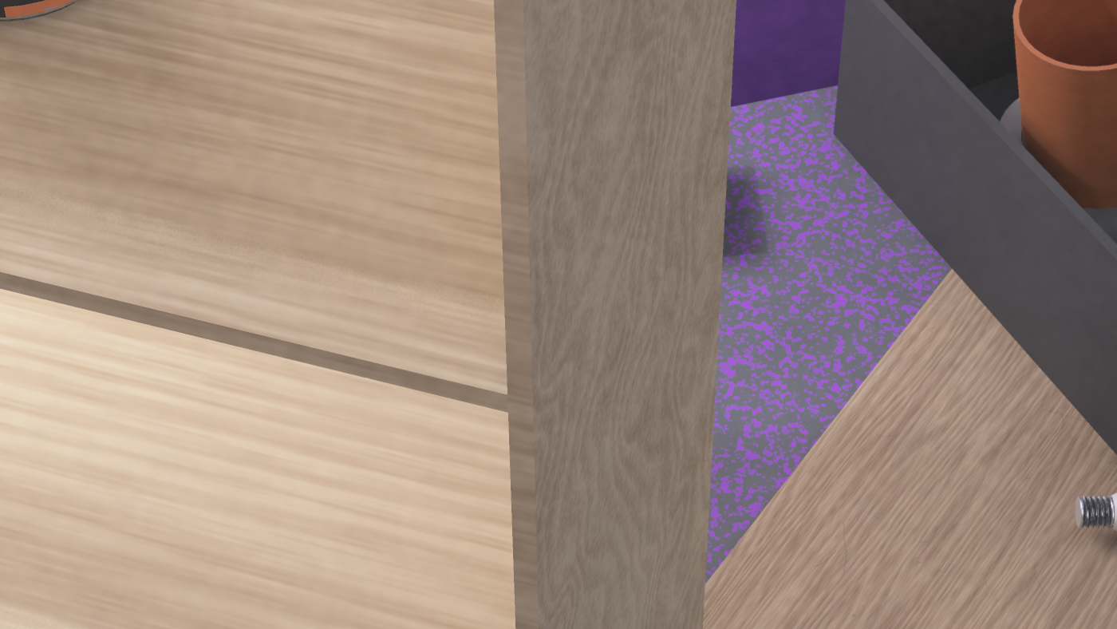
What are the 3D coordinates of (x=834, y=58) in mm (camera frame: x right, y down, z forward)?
(194, -179, 1790)

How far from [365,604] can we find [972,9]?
668mm

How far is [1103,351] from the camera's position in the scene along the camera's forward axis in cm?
132.9

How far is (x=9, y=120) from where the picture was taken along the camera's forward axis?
2.780ft

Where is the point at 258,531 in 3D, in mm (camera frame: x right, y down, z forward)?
(-120, 87, 1022)

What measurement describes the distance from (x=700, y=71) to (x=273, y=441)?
271 mm

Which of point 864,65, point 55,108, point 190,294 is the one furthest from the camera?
point 864,65

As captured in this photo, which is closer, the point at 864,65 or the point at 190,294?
the point at 190,294

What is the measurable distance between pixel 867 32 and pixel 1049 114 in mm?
130

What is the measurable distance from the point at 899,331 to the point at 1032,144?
126mm

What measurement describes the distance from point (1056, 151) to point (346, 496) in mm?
524

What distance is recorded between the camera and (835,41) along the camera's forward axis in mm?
1778

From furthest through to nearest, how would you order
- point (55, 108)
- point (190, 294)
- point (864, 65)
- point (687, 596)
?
1. point (864, 65)
2. point (687, 596)
3. point (55, 108)
4. point (190, 294)

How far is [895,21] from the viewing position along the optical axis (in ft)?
4.646

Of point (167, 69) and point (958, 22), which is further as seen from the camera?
point (958, 22)

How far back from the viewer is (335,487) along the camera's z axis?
1.037 meters

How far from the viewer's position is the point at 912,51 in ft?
4.611

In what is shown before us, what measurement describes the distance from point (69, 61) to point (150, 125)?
0.149 feet

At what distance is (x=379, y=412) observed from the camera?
1065 millimetres

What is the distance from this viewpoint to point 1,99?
0.855 meters

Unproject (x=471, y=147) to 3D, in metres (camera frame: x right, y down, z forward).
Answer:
(-0.028, -0.055, 0.836)

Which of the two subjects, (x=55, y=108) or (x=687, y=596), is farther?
(x=687, y=596)

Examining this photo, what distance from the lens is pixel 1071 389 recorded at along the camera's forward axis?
4.510 feet
